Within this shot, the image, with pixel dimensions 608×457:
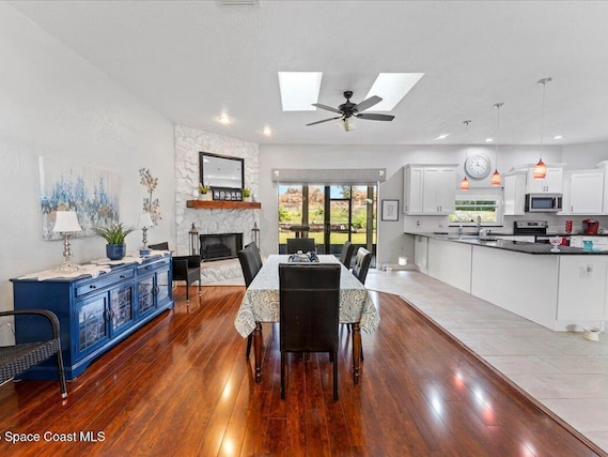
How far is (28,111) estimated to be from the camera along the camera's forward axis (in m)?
2.41

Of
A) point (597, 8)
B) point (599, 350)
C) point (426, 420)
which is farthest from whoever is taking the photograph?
point (599, 350)

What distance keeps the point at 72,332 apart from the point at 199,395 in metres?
1.17

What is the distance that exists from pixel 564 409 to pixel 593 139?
22.4 ft

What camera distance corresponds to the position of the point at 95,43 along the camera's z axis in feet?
8.93

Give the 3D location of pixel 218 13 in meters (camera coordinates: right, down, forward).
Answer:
(-0.71, -1.78, 2.30)

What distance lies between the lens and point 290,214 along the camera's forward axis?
6.62 metres

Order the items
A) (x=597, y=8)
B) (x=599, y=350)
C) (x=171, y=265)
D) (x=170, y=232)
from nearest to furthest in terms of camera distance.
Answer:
(x=597, y=8)
(x=599, y=350)
(x=171, y=265)
(x=170, y=232)

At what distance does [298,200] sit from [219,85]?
3413 mm

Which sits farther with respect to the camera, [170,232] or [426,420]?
[170,232]

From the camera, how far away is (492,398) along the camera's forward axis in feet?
6.74

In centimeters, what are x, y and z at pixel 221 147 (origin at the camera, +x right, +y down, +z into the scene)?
(-171, -169, 576)

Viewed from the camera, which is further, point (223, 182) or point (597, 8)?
point (223, 182)

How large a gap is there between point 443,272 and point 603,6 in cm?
411

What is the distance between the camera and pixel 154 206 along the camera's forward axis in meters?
4.47

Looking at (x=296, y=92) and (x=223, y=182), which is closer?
(x=296, y=92)

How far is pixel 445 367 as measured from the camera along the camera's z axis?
97.2 inches

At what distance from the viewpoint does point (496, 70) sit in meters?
3.20

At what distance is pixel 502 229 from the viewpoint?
6.49 m

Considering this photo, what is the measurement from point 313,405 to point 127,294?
2.31m

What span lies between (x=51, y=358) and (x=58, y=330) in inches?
19.1

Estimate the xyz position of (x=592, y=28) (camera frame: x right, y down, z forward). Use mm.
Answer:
(2545, -1764, 2470)

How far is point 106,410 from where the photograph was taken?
1.92 m
